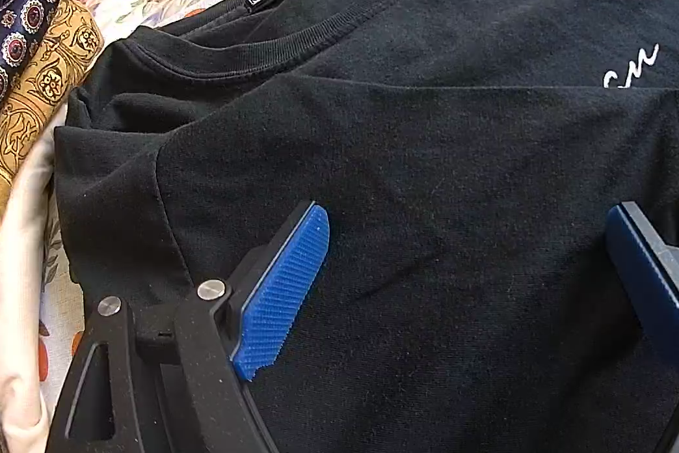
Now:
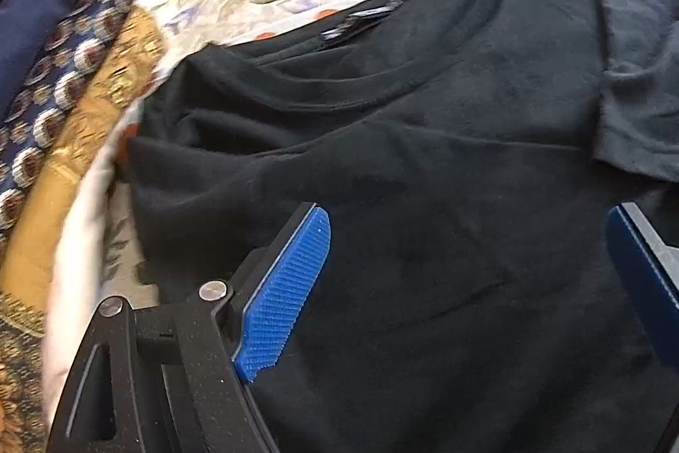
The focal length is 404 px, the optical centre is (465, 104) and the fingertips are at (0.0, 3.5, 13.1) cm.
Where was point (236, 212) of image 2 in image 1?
[141, 190]
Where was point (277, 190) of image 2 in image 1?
[177, 161]
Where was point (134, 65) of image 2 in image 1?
[67, 58]
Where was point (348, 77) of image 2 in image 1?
[268, 39]
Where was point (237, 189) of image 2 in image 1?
[141, 165]
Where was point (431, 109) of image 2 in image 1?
[354, 59]
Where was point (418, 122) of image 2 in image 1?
[338, 74]
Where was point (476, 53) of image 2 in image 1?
out of view
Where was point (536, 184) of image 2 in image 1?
[476, 132]
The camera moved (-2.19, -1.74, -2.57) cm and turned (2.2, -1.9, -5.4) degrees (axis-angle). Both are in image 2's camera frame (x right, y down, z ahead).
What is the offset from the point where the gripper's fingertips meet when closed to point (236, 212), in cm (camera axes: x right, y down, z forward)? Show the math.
In image 1: (141, 190)
Lens distortion: too large to triangulate
Depth ≈ 13.0 cm
Right of the camera ≈ -8.6 cm
Down from the camera ≈ 4.0 cm
Offset = (right, down, depth) - fingertips = (-8.6, 4.0, 13.0) - (0.0, 3.5, 13.1) = (-8.6, 0.5, -0.1) cm
If I closed now, would that point be between the fingertips? no
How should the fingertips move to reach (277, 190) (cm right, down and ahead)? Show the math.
In image 1: (177, 161)
Lens distortion: too large to triangulate
Depth ≈ 14.4 cm
Right of the camera ≈ -7.4 cm
Down from the camera ≈ 3.4 cm
Offset = (right, down, depth) - fingertips = (-7.4, 3.4, 14.4) - (0.0, 3.5, 13.1) = (-7.4, -0.1, 1.3) cm
If I closed now, would that point be between the fingertips? no
